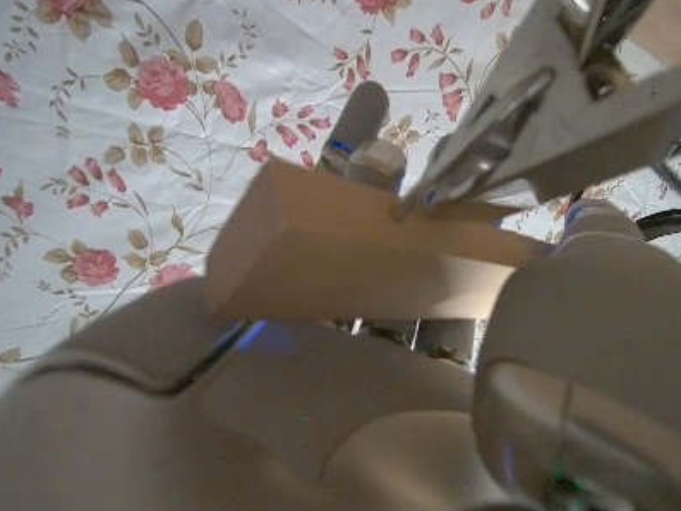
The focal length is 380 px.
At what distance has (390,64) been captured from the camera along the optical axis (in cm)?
45.3

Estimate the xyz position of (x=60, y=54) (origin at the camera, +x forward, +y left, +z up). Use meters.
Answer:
(0.414, 0.264, 0.181)

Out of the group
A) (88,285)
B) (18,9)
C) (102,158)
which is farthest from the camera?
(88,285)

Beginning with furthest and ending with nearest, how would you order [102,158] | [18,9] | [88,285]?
[88,285] → [102,158] → [18,9]

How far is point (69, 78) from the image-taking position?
0.424 meters

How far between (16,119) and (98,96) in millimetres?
79

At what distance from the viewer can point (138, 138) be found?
0.457 m

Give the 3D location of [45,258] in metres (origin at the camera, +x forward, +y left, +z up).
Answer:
(0.501, 0.334, -0.002)

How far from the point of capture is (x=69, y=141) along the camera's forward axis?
450mm

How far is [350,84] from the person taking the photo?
459 millimetres

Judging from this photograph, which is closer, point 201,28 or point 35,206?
point 201,28

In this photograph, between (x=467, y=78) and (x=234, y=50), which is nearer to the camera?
(x=234, y=50)

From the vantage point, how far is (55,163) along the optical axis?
45.9 cm

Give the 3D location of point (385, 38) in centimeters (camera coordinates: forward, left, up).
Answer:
(44.0, -5.5, 23.4)

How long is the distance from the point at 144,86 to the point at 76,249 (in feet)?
0.656

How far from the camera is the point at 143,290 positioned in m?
0.538

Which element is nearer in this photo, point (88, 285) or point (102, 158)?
point (102, 158)

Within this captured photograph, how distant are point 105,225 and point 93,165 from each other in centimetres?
6.6

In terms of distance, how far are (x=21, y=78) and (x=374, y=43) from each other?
353 mm

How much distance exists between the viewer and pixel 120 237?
0.503 metres

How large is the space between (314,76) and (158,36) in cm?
15.6

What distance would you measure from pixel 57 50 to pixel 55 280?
24.3 cm

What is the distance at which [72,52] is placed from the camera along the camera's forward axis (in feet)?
1.358
